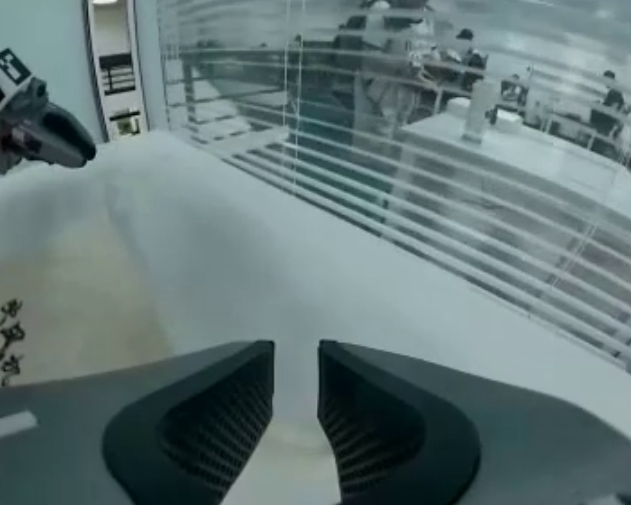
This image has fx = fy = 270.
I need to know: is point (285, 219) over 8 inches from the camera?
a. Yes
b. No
a. Yes
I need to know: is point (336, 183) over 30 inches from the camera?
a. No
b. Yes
a. No
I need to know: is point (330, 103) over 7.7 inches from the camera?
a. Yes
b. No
a. Yes
